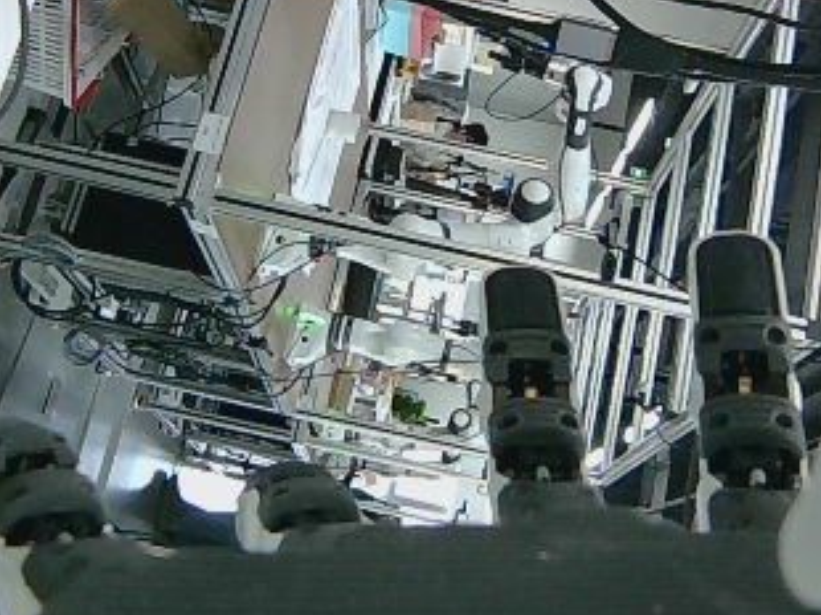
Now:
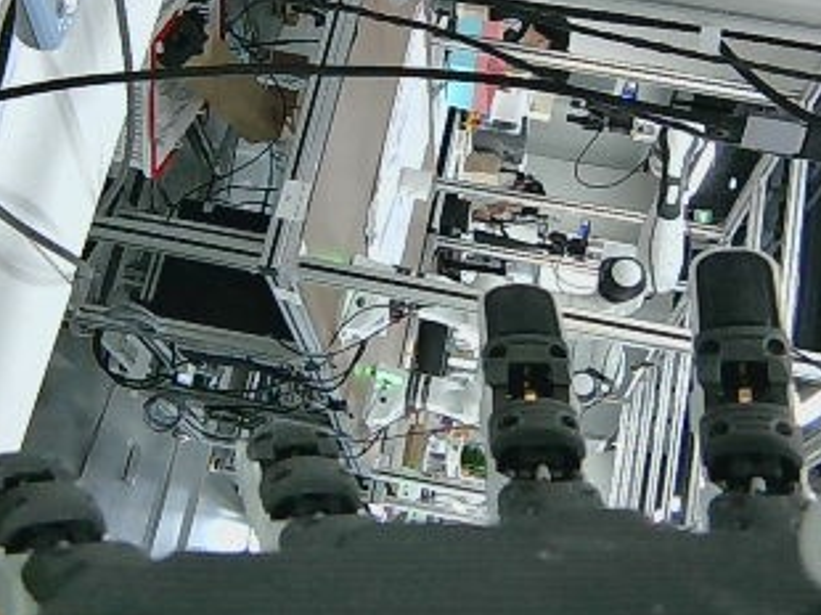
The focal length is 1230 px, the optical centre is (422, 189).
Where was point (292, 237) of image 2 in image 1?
[209, 170]
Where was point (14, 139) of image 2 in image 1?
out of view
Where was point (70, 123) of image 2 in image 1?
out of view
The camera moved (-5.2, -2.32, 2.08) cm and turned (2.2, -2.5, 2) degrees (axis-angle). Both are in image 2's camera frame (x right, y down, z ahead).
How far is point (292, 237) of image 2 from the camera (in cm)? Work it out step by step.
Same point in image 1: (209, 170)
Lens distortion: small
Corrected for the turn = (209, 170) rotated by (-2.2, 2.5, -2) degrees = (264, 224)
Disparity in x = 264 - 292 = -28 px
Pixels from centre = 264 - 422 = -158 px
Depth = (focal length × move right - pixels from centre × move ahead) / disparity = (1230 × (-5.2) - (-158) × 2.08) / (-28) = (-6396 - (-328.64)) / (-28) = -6067.36 / (-28) = 216.7 cm
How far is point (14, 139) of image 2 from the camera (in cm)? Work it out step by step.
Same point in image 1: out of view, so can't triangulate
Depth by eye ≈ 98.2 cm
